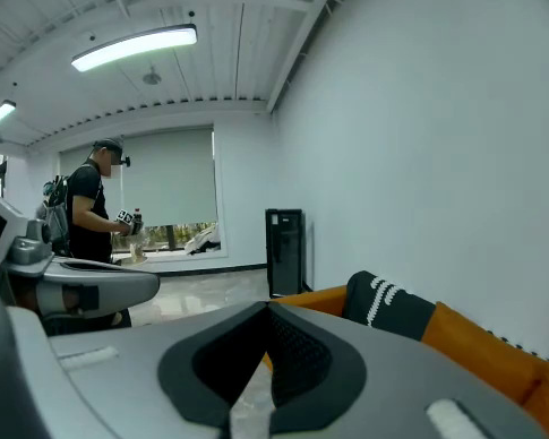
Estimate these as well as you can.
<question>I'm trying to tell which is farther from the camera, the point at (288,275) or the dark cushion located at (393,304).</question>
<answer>point at (288,275)</answer>
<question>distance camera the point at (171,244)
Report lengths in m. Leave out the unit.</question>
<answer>2.75</answer>
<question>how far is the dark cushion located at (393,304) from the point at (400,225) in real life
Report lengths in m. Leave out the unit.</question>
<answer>0.39</answer>
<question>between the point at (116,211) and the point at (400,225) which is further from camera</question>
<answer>point at (116,211)</answer>
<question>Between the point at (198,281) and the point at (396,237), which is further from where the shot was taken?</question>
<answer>point at (198,281)</answer>
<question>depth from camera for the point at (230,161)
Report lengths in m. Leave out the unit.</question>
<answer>2.62</answer>
